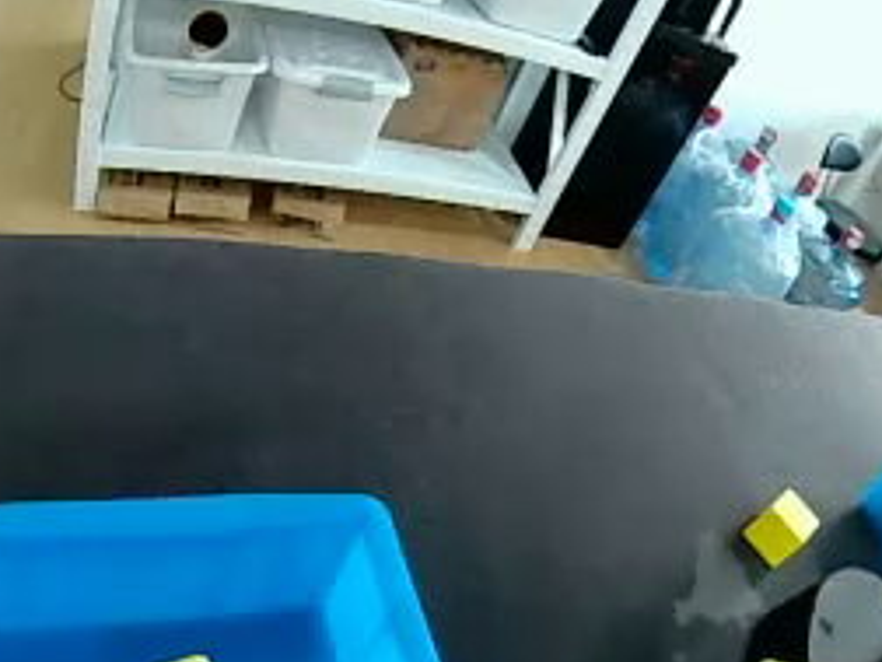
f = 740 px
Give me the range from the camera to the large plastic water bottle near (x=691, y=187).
74.8 in
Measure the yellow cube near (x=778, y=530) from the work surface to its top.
1.2 in
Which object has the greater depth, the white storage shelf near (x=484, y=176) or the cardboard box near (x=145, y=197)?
the white storage shelf
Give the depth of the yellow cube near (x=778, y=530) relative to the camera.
16.0 in
